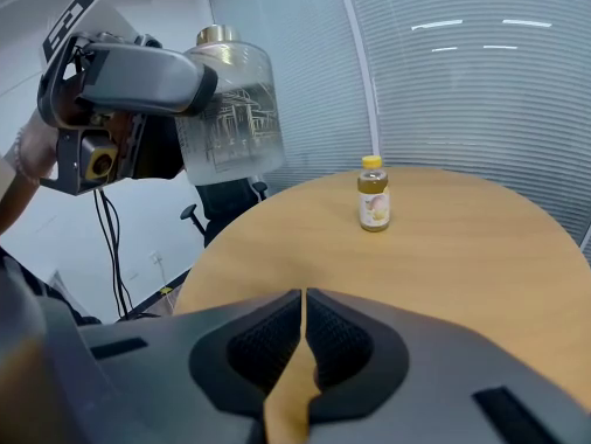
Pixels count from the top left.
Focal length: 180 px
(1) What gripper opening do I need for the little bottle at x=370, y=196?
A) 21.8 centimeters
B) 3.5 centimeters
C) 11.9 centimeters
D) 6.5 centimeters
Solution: D
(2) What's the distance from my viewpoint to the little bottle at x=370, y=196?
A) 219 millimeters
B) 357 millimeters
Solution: B
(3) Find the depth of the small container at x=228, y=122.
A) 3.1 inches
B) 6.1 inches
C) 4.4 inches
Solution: A
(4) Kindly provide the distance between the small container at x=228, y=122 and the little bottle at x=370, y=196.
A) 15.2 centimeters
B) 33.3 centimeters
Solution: B
